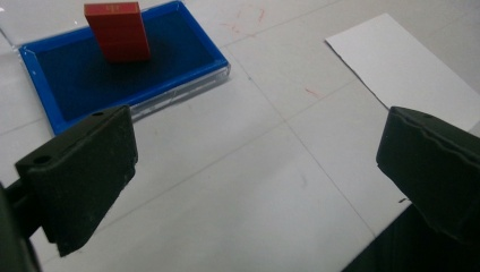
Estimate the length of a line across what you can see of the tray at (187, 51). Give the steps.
Actual span ≈ 13.3 cm
Opposite edges: (38, 94), (213, 43)
Span in pixels = √((213 − 38)² + (94 − 43)²) = 182 px
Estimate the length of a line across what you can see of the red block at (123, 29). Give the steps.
Actual span ≈ 3.3 cm
Opposite edges: (95, 37), (143, 25)
Span in pixels = √((143 − 95)² + (37 − 25)²) = 49 px
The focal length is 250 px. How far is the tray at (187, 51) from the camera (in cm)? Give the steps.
Distance from the camera = focal length × actual span ÷ span in pixels = 250 × 13.3 ÷ 182 = 18.3 cm
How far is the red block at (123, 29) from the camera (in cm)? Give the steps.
Distance from the camera = focal length × actual span ÷ span in pixels = 250 × 3.3 ÷ 49 = 16.8 cm
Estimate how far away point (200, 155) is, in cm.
18.1
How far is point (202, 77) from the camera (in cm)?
19.4
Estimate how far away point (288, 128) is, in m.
0.201
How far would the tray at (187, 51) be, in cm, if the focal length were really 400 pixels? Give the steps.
Distance from the camera = focal length × actual span ÷ span in pixels = 400 × 13.3 ÷ 182 = 29.2 cm
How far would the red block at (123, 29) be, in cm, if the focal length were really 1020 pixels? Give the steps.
Distance from the camera = focal length × actual span ÷ span in pixels = 1020 × 3.3 ÷ 49 = 68.7 cm
